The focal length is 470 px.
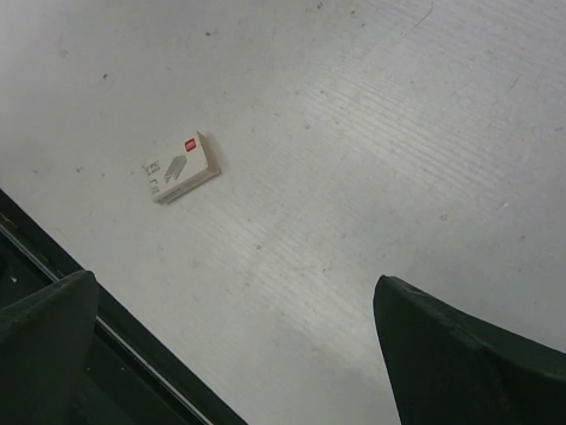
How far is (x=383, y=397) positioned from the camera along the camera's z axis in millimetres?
296

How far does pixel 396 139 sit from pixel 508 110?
0.064 m

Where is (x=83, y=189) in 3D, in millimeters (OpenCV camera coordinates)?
(-168, -20, 381)

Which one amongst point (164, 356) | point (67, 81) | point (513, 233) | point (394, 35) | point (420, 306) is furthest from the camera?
point (67, 81)

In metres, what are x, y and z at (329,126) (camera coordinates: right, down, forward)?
(0.030, -0.057, 0.316)

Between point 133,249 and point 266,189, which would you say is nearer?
point 266,189

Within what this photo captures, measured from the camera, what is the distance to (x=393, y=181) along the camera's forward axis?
301 mm

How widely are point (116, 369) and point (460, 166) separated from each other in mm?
294

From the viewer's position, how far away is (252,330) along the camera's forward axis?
0.327 meters

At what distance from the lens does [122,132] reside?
371mm

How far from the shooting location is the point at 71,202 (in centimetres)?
38.5

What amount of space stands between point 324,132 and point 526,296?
156 millimetres

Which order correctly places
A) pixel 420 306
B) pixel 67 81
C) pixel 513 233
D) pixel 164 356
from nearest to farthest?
pixel 420 306 < pixel 513 233 < pixel 164 356 < pixel 67 81

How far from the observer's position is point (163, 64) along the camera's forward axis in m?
0.361

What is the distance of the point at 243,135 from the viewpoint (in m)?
0.336

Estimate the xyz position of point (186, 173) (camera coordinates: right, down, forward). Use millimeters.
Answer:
(-68, -27, 329)

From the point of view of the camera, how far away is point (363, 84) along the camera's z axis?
310 millimetres

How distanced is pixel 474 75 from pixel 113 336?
322mm

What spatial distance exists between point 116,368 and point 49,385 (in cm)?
28.2

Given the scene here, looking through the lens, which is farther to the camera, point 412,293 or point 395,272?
point 395,272

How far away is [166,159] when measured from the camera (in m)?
0.336

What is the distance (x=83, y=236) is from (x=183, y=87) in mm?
149
